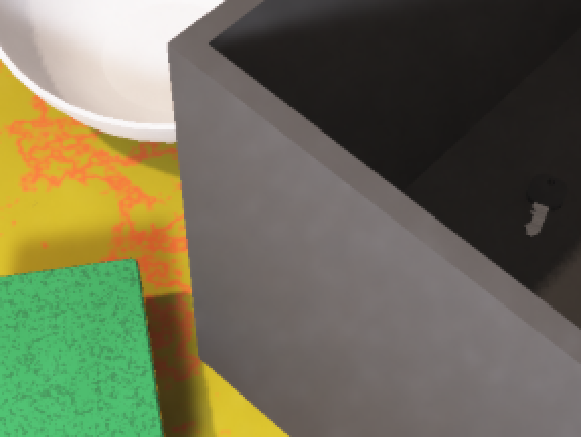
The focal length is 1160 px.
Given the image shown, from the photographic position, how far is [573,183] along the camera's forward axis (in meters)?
0.612

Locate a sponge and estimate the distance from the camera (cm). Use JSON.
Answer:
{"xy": [73, 395], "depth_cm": 49.8}

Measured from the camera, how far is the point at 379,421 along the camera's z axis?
443 mm

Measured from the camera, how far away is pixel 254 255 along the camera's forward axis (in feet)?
1.400

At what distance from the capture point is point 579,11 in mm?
650

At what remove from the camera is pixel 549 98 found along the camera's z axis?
642mm

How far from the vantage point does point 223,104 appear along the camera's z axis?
0.368 meters
